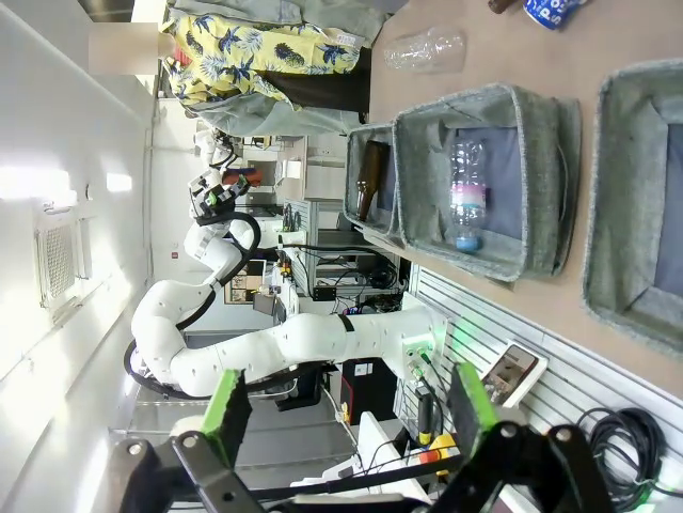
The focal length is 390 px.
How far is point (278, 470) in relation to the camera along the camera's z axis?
3.183 m

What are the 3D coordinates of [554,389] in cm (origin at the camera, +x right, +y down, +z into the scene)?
(36.5, 21.3, 57.0)

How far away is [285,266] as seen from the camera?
274.7cm

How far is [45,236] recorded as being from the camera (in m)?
2.180

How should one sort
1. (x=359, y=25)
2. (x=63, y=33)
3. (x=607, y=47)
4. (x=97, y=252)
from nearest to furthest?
(x=607, y=47) < (x=359, y=25) < (x=63, y=33) < (x=97, y=252)

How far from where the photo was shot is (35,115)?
1975mm

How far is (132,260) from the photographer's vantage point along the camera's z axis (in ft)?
15.065

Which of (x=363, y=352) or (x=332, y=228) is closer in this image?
(x=363, y=352)

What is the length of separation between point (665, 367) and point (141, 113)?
589.8 centimetres

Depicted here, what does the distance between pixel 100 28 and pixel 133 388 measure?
168.47 inches

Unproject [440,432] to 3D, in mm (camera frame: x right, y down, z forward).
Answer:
(247, 419, 887)

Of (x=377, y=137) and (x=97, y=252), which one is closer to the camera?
(x=377, y=137)

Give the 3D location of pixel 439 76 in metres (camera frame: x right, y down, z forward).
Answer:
(0.186, -0.362, 0.662)

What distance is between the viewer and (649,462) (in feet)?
1.134

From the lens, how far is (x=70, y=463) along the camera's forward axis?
7.321 feet

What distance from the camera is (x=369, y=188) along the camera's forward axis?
902 millimetres

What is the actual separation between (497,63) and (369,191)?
462 millimetres

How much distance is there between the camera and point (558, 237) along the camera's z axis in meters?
0.408

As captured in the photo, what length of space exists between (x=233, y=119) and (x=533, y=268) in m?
1.188

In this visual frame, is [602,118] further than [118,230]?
No

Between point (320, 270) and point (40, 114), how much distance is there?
242.3cm

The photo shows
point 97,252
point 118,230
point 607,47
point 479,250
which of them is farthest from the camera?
point 118,230

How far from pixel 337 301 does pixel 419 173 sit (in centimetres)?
199.4
